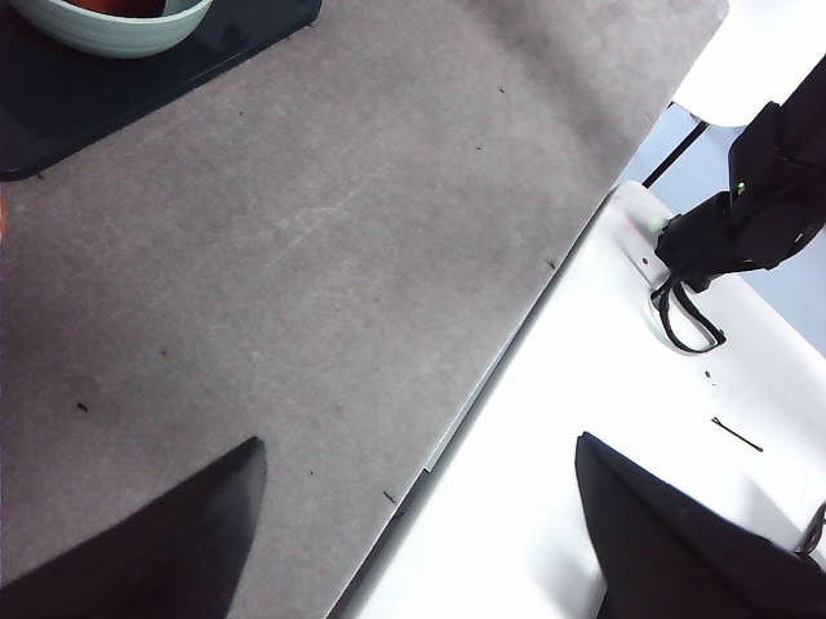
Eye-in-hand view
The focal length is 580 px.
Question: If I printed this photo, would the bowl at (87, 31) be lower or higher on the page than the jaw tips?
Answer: Higher

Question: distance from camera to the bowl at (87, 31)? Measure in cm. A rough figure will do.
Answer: ~29 cm

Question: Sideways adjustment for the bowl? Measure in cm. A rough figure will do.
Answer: Left: 17 cm

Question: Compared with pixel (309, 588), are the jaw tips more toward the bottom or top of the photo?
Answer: Top

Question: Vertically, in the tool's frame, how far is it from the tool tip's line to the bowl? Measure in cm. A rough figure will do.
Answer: Up: 10 cm

